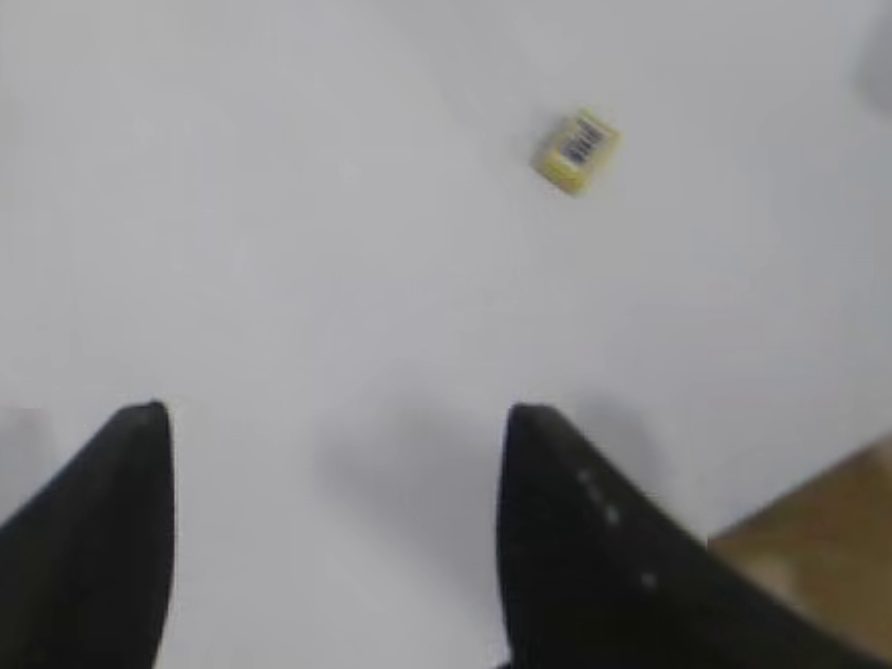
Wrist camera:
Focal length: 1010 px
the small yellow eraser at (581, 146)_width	0.9 inches
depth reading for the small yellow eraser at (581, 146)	16.4 inches
